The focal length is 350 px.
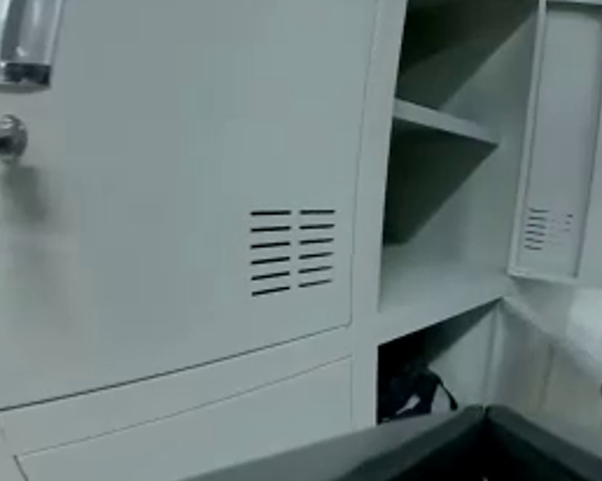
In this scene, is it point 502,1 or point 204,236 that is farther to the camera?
point 502,1

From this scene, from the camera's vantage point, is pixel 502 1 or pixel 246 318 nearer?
pixel 246 318

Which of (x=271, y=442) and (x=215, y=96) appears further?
(x=271, y=442)

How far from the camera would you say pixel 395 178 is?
26.42 inches

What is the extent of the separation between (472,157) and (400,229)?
0.215 m

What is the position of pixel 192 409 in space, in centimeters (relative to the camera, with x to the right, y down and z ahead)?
(-8.2, 11.4, 25.4)

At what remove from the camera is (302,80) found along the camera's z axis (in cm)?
24.7

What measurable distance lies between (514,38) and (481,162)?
20.2 cm

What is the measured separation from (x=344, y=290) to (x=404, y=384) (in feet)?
0.892

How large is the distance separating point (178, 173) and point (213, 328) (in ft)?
0.330

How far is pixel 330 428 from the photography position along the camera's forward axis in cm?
31.8

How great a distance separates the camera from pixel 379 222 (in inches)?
11.99

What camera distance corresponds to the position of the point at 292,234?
0.269m

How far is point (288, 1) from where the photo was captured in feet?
0.745

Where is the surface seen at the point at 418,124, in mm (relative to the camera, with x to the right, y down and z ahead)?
(128, -137, 388)

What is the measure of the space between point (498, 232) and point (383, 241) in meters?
0.253

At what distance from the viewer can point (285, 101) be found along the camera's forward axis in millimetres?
246

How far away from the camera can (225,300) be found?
0.255 metres

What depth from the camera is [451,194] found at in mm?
548

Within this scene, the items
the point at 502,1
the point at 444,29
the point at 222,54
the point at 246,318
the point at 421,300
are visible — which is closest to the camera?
the point at 222,54

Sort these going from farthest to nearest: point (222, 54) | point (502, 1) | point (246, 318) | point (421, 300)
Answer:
1. point (502, 1)
2. point (421, 300)
3. point (246, 318)
4. point (222, 54)

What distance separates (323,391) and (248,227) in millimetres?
156

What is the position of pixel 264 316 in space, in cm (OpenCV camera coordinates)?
(-2.7, 5.4, 27.1)
